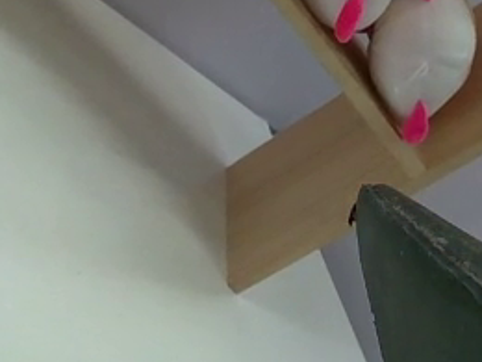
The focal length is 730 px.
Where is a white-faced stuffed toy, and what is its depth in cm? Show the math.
Position in the image: (425, 36)
Endpoints: (374, 28), (468, 73)
Size in pixels = √((468 − 374)² + (73 − 28)²) = 104 px
Real size ≈ 8.2 cm
Distance = focal length × real size ÷ size in pixels = 730 × 8.2 ÷ 104 = 57.6 cm
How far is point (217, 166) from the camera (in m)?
0.846
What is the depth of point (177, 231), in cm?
67.0
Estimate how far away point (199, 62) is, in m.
0.973
